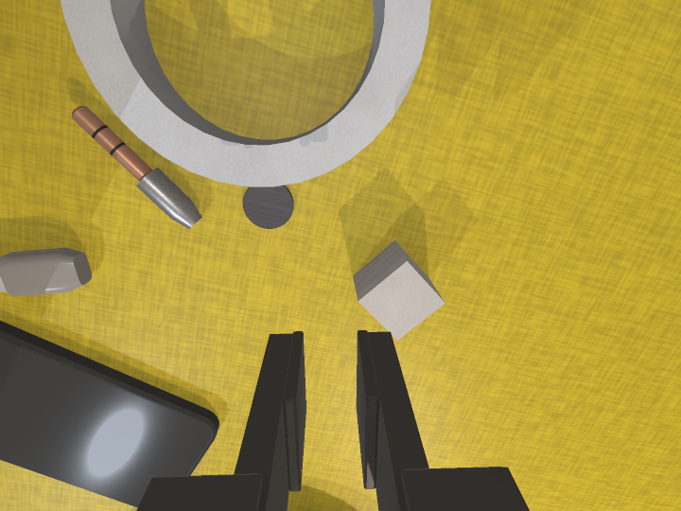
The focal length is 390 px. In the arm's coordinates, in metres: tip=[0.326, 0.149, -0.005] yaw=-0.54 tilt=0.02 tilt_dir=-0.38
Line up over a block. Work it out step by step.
Block: pixel (396, 290)
Spot straight below the gripper: (325, 266)
Gap right in the image ≈ 0.025 m
Gap up in the image ≈ -0.001 m
Image right, in the arm's axes = (cos(yaw), sin(yaw)) = (cos(-0.54), sin(-0.54)) = (0.858, -0.514)
Image up, in the arm's axes = (-sin(yaw), cos(yaw)) = (0.514, 0.858)
Move = gap right · image right + gap up · image up = 0.025 · (0.858, -0.514) + (-0.001) · (0.514, 0.858) = (0.021, -0.014) m
Goal = tip + move = (0.326, 0.149) + (0.021, -0.014) = (0.347, 0.135) m
Length of the move = √(0.021² + (-0.014)²) = 0.025 m
Lined up before moving (within 0.02 m)? 0.025 ≥ 0.02, so no
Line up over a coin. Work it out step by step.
Coin: pixel (268, 205)
Spot straight below the gripper: (325, 266)
Gap right in the image ≈ -0.022 m
Gap up in the image ≈ 0.027 m
Image right, in the arm's axes = (cos(yaw), sin(yaw)) = (cos(-0.54), sin(-0.54)) = (0.858, -0.514)
Image up, in the arm's axes = (-sin(yaw), cos(yaw)) = (0.514, 0.858)
Move = gap right · image right + gap up · image up = -0.022 · (0.858, -0.514) + 0.027 · (0.514, 0.858) = (-0.005, 0.034) m
Goal = tip + move = (0.326, 0.149) + (-0.005, 0.034) = (0.321, 0.183) m
Length of the move = √((-0.005)² + 0.034²) = 0.034 m
Lined up before moving (within 0.02 m)? 0.034 ≥ 0.02, so no
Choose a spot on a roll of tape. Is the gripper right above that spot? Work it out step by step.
Roll of tape: pixel (217, 149)
Spot straight below the gripper: (325, 266)
Gap right in the image ≈ -0.033 m
Gap up in the image ≈ 0.050 m
Image right, in the arm's axes = (cos(yaw), sin(yaw)) = (cos(-0.54), sin(-0.54)) = (0.858, -0.514)
Image up, in the arm's axes = (-sin(yaw), cos(yaw)) = (0.514, 0.858)
Move = gap right · image right + gap up · image up = -0.033 · (0.858, -0.514) + 0.050 · (0.514, 0.858) = (-0.003, 0.060) m
Goal = tip + move = (0.326, 0.149) + (-0.003, 0.060) = (0.323, 0.209) m
Length of the move = √((-0.003)² + 0.060²) = 0.060 m
Lined up (within 0.02 m)? 0.060 ≥ 0.02, so no
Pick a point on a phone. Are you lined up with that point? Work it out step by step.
Phone: pixel (93, 420)
Spot straight below the gripper: (325, 266)
Gap right in the image ≈ -0.106 m
Gap up in the image ≈ -0.068 m
Image right, in the arm's axes = (cos(yaw), sin(yaw)) = (cos(-0.54), sin(-0.54)) = (0.858, -0.514)
Image up, in the arm's axes = (-sin(yaw), cos(yaw)) = (0.514, 0.858)
Move = gap right · image right + gap up · image up = -0.106 · (0.858, -0.514) + (-0.068) · (0.514, 0.858) = (-0.126, -0.004) m
Goal = tip + move = (0.326, 0.149) + (-0.126, -0.004) = (0.200, 0.145) m
Length of the move = √((-0.126)² + (-0.004)²) = 0.126 m
Lined up (within 0.02 m)? 0.126 ≥ 0.02, so no
